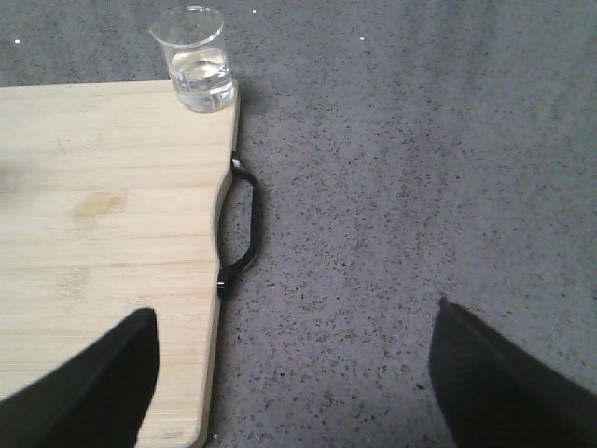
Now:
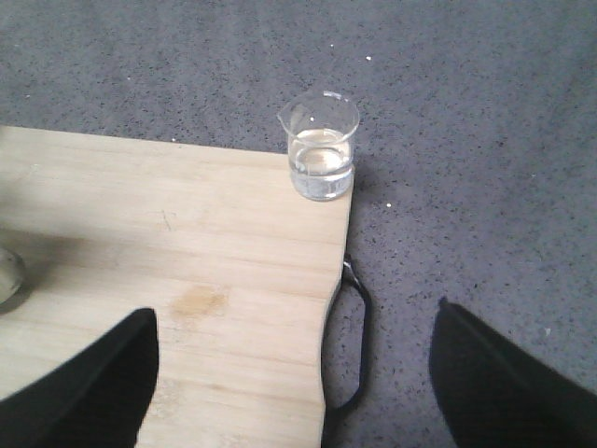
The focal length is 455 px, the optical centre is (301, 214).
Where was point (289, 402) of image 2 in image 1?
[187, 265]
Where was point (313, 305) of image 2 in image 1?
[205, 192]
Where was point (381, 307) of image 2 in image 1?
[270, 191]
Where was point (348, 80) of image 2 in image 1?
[231, 18]
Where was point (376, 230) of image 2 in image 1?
[263, 133]
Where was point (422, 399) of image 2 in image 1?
[306, 251]
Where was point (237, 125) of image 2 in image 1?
[127, 67]
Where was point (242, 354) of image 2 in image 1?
[142, 237]
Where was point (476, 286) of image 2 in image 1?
[349, 163]
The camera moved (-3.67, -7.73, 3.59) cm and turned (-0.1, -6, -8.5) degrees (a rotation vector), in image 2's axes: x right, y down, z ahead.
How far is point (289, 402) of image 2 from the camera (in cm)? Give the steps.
In image 1: (187, 265)
Lens distortion: small
With the camera's turn undone = (187, 265) rotated by (0.1, 6, 8.5) degrees = (230, 250)
Disparity in y = 250 − 402 = -152 px
Pixels from centre = 250 − 214 = 36 px
Depth = (focal length × move down − pixels from centre × move ahead) ÷ disparity = (455 × (-7.73) − 36 × 3.59) ÷ (-152) = (-3517.15 − 129.24) ÷ (-152) = -3646.39 ÷ (-152) = 24.0 cm
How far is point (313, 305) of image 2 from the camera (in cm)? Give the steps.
In image 1: (205, 192)
Lens distortion: small
With the camera's turn undone = (205, 192) rotated by (0.1, 6, 8.5) degrees = (258, 181)
Disparity in y = 181 − 305 = -124 px
Pixels from centre = 181 − 214 = -33 px
Depth = (focal length × move down − pixels from centre × move ahead) ÷ disparity = (455 × (-7.73) − (-33) × 3.59) ÷ (-124) = (-3517.15 − (-118.47)) ÷ (-124) = -3398.68 ÷ (-124) = 27.4 cm
